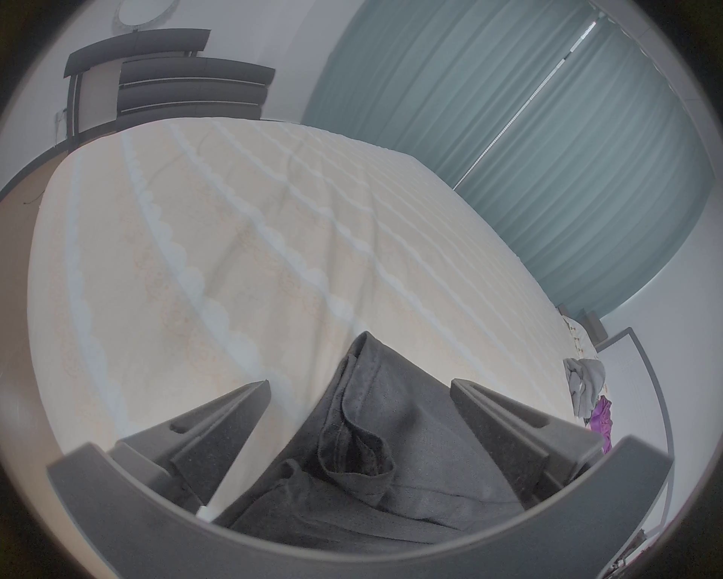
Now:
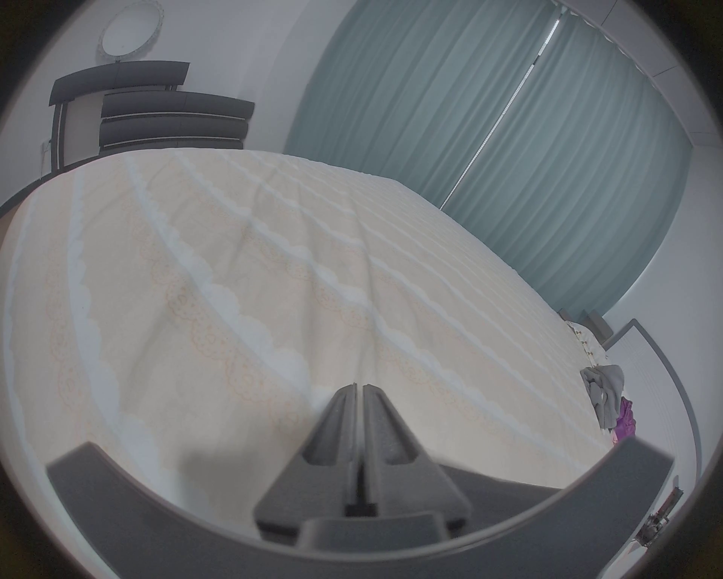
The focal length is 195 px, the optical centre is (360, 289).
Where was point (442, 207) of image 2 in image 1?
[455, 187]
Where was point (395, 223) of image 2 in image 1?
[404, 197]
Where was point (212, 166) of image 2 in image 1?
[248, 137]
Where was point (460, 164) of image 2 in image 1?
[479, 147]
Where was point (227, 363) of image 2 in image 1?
[278, 273]
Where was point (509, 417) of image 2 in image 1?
[475, 360]
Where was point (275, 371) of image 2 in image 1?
[308, 281]
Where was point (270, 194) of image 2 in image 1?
[299, 164]
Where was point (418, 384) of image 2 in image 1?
[402, 310]
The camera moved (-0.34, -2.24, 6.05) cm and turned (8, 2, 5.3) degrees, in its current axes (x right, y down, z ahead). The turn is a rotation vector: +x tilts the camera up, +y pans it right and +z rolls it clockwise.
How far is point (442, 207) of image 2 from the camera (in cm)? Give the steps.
Same point in image 1: (455, 187)
Lens distortion: too large to triangulate
Depth by eye ≈ 130.1 cm
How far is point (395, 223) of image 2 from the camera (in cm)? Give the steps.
Same point in image 1: (404, 197)
Lens distortion: small
Corrected for the turn = (404, 197) rotated by (-8, -2, -5.3) degrees = (388, 226)
Shift in x = 388 − 395 = -7 px, too small to triangulate
Depth by eye ≈ 36.3 cm
